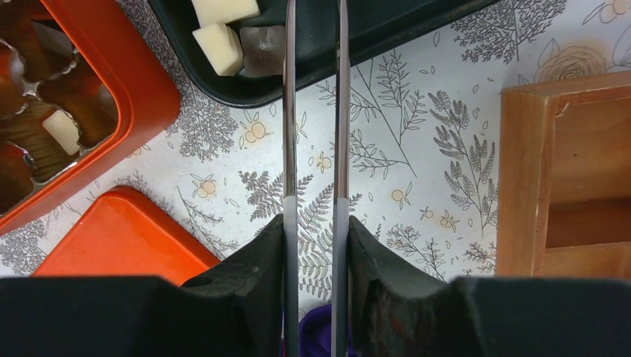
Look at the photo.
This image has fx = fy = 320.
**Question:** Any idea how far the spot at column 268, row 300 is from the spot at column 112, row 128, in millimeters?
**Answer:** They're about 190 mm apart.

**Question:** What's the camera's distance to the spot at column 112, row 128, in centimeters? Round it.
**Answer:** The depth is 21 cm.

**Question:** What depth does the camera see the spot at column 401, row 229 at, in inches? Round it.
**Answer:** The spot at column 401, row 229 sits about 9 in away.

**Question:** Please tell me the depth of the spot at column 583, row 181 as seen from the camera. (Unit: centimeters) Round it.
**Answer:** I'd say 21 cm.

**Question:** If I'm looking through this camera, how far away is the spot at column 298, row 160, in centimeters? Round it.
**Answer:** Looks like 23 cm.

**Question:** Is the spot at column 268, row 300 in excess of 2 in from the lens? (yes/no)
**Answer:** Yes.

